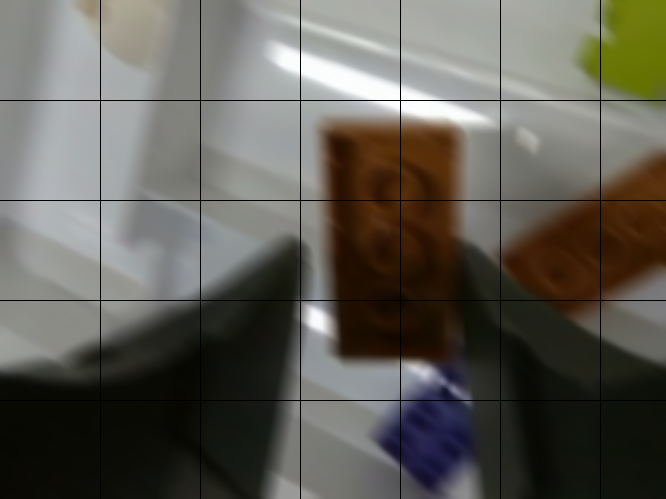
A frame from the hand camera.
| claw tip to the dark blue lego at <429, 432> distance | 0.097 meters |
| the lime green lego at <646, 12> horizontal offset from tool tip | right by 0.073 meters |
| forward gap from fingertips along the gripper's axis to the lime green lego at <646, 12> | 0.053 meters |
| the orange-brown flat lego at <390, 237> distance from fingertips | 0.011 meters |
